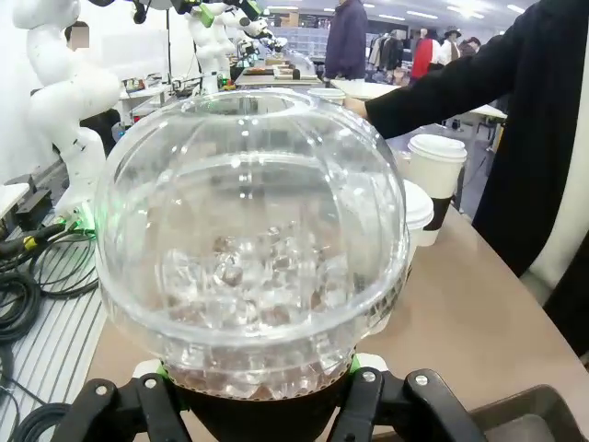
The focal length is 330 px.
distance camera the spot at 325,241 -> 8.2 centimetres
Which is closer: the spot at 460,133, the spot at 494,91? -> the spot at 494,91
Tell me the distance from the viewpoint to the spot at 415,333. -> 36.0 centimetres
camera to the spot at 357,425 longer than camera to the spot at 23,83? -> no
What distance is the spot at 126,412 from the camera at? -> 8.2 centimetres
